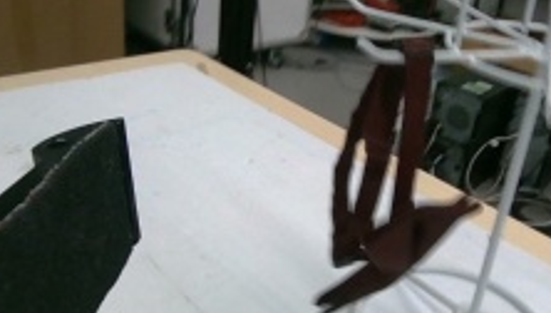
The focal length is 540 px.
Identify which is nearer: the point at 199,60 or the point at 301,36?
the point at 199,60

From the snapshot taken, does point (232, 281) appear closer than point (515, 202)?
Yes

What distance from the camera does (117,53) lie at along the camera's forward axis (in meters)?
2.289

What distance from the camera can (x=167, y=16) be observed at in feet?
8.129

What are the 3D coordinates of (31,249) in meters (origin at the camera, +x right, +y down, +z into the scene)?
(-0.029, 0.011, 0.068)

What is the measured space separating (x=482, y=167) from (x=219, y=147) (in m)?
1.486

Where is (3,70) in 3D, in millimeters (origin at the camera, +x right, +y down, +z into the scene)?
(-980, -316, 2050)

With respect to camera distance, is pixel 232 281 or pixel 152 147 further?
pixel 152 147

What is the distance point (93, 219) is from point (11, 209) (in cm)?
1.8

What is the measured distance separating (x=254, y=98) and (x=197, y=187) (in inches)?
10.62

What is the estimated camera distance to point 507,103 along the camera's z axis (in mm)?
1740

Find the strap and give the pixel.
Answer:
[390, 192]

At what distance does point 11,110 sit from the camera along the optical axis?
0.602 metres

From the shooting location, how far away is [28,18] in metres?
2.021

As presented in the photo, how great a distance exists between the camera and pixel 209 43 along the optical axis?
229.0 centimetres

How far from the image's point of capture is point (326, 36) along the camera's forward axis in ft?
10.956

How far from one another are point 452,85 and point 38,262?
1.745 metres

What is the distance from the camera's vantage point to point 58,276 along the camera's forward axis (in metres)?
0.074
